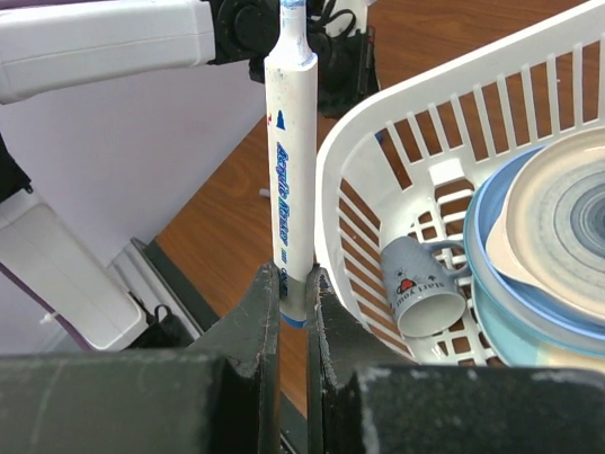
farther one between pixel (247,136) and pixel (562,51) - pixel (247,136)
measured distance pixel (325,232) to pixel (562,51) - 26.6 centimetres
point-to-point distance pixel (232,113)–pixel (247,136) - 5.1 centimetres
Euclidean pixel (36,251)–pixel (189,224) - 36.6 centimetres
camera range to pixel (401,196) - 51.9 centimetres
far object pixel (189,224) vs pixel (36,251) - pixel (189,224)
